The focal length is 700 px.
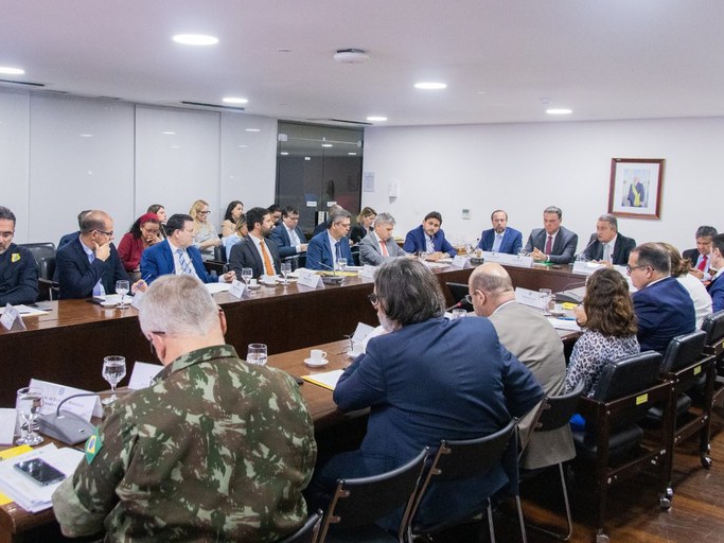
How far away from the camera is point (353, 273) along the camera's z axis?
20.3 feet

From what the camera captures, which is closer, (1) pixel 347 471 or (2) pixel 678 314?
(1) pixel 347 471

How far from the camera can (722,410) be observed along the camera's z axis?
17.4ft

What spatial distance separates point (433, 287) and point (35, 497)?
134 centimetres

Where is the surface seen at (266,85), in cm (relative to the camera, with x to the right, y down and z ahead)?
(-89, -174, 655)

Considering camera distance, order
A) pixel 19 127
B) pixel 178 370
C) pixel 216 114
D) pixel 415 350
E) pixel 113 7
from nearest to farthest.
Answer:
pixel 178 370
pixel 415 350
pixel 113 7
pixel 19 127
pixel 216 114

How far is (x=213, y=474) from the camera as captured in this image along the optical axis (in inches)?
60.1

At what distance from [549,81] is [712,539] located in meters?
3.63

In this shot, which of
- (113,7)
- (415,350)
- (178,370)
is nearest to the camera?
(178,370)

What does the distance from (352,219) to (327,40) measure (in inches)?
288

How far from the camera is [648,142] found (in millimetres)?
8754

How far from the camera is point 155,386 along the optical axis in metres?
1.55

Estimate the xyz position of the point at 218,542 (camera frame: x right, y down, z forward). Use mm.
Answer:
(-315, 597, 1546)

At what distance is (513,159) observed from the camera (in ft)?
32.6

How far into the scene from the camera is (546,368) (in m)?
2.90

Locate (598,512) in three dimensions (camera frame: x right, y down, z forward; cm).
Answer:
(108, 110, 322)

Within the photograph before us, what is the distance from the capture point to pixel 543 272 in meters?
6.74

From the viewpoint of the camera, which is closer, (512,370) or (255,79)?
(512,370)

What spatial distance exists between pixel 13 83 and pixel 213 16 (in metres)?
4.27

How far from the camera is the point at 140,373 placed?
8.13 ft

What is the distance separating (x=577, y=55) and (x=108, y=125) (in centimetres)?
591

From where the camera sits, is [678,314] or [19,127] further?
[19,127]

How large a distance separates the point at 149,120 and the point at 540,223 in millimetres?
5340
